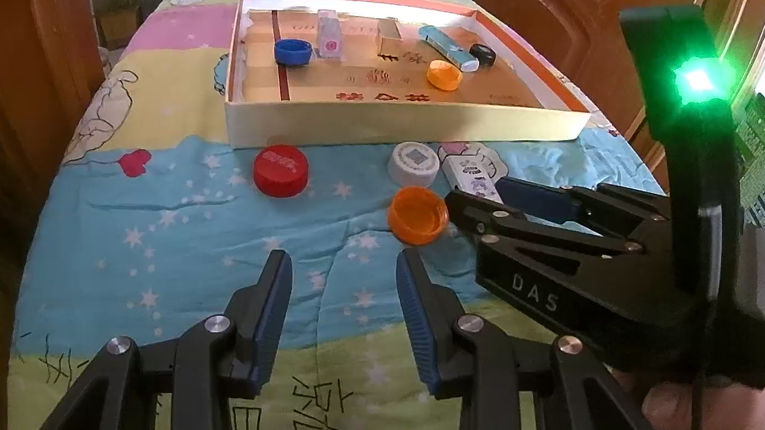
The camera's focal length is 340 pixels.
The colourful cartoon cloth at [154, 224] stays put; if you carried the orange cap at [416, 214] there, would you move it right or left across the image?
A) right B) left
B
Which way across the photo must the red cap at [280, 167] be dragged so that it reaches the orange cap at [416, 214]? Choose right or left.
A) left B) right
B
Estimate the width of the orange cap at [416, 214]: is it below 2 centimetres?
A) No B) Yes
A
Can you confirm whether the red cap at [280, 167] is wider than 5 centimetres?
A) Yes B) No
B
